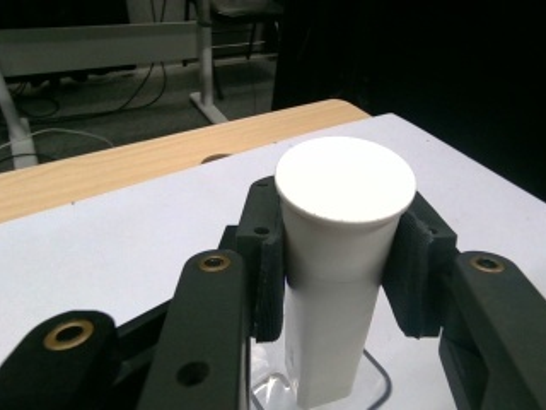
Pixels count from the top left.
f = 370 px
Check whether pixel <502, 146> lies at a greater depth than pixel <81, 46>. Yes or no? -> No
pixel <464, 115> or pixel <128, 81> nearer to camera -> Pixel <464, 115>, by the look of it.
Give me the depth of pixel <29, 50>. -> It's roughly 1337 millimeters from the lens.
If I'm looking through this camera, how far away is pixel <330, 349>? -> It's about 116 millimeters away.
